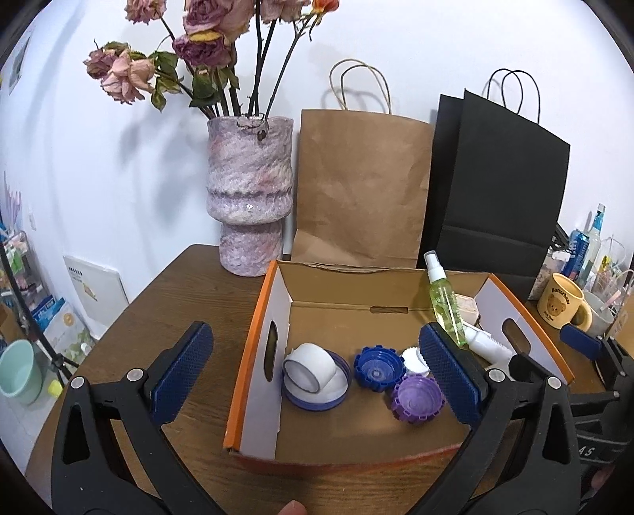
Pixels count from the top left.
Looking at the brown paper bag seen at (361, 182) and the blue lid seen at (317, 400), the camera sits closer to the blue lid.
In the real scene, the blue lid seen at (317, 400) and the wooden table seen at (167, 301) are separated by 24.4 centimeters, point to point.
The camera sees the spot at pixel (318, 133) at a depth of 33.2 centimeters.
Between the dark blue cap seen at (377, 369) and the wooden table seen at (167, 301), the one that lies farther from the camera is the wooden table.
